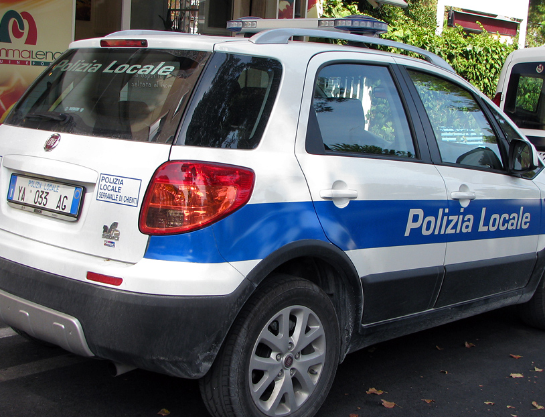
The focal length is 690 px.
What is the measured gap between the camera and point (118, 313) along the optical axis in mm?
2783

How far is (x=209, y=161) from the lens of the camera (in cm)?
289

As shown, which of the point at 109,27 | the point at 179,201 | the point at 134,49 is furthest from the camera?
the point at 109,27

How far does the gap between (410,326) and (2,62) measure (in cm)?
567

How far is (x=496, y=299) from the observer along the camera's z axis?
452cm

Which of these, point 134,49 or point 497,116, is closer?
point 134,49

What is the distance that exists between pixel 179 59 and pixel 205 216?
2.57 ft

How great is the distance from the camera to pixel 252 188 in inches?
116

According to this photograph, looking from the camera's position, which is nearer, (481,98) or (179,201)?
(179,201)

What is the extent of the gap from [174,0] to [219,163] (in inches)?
326

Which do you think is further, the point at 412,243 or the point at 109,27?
the point at 109,27

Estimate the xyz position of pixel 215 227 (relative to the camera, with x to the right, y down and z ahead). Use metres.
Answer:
(-0.24, 0.08, 2.84)

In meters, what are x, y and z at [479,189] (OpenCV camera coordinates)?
(1.25, -0.11, 4.16)

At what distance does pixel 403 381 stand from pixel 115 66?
2.38m

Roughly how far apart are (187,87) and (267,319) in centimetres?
107

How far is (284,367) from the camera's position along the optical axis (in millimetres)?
3219

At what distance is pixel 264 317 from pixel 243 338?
0.44 feet

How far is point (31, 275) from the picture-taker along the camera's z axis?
3013 mm

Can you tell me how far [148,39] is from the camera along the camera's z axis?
331 cm

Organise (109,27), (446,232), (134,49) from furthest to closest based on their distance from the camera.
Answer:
(109,27) > (446,232) > (134,49)

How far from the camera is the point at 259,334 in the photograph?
305cm

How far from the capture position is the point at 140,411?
3.45 metres

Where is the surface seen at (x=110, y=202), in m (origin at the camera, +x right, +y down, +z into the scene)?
(-0.68, -0.02, 2.90)
